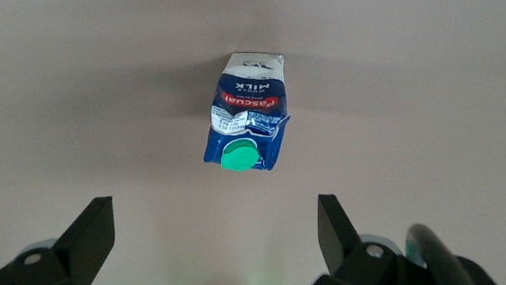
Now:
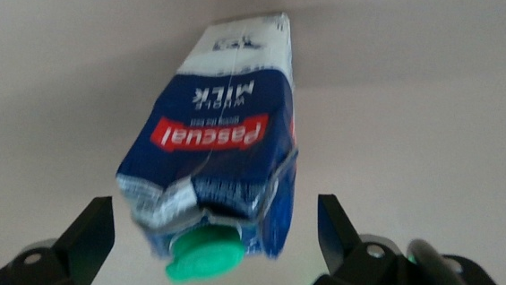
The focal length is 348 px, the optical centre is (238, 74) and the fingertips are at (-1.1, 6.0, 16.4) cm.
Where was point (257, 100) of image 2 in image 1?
[271, 91]
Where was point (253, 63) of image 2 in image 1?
[267, 75]
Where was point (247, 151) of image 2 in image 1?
[269, 109]
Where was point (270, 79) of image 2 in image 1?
[277, 83]
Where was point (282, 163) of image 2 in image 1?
[283, 118]
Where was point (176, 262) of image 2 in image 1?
[229, 152]
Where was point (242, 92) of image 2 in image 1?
[262, 87]
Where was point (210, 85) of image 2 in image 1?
[243, 82]
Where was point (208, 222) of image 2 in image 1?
[249, 134]
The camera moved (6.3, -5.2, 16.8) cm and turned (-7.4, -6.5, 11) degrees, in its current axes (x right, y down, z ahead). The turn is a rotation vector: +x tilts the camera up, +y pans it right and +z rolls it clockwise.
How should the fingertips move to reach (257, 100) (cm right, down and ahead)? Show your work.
Same point in image 1: (271, 91)
Lens distortion: small
With the camera's turn undone = (271, 91) rotated by (7.4, 6.5, -11) degrees = (310, 36)
Parallax in y = 36 − 100 = -64 px
Pixels from centre = 36 − 74 = -38 px
Depth = (focal length × move down − pixels from centre × move ahead) ÷ parallax = (348 × (-5.2) − (-38) × 16.8) ÷ (-64) = (-1809.6 − (-638.4)) ÷ (-64) = -1171.2 ÷ (-64) = 18.3 cm
Right of the camera = (x − centre x) × depth ÷ focal length = (257 − 238) × 18.3 ÷ 348 = 1.0 cm
Down from the camera = (y − centre y) × depth ÷ focal length = (100 − 74) × 18.3 ÷ 348 = 1.4 cm
Offset = (right, down, depth) − fingertips = (1.0, 1.4, 18.3) − (-1.1, 6.0, 16.4) = (2.1, -4.6, 1.9) cm
Would closing now pinch that exact spot? no
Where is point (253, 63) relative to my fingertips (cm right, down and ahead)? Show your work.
Same point in image 1: (267, 75)
Lens distortion: small
With the camera's turn undone = (267, 75) rotated by (7.4, 6.5, -11) degrees = (303, 20)
Parallax in x = 303 − 253 = 50 px
Pixels from centre = 303 − 238 = 65 px
Depth = (focal length × move right − pixels from centre × move ahead) ÷ parallax = (348 × 6.3 − 65 × 16.8) ÷ 50 = (2192.4 − 1092) ÷ 50 = 1100.4 ÷ 50 = 22.0 cm
Right of the camera = (x − centre x) × depth ÷ focal length = (253 − 238) × 22.0 ÷ 348 = 0.9 cm
Down from the camera = (y − centre y) × depth ÷ focal length = (63 − 74) × 22.0 ÷ 348 = -0.7 cm
Offset = (right, down, depth) − fingertips = (0.9, -0.7, 22.0) − (-1.1, 6.0, 16.4) = (2.0, -6.7, 5.6) cm
Would closing now pinch that exact spot? no
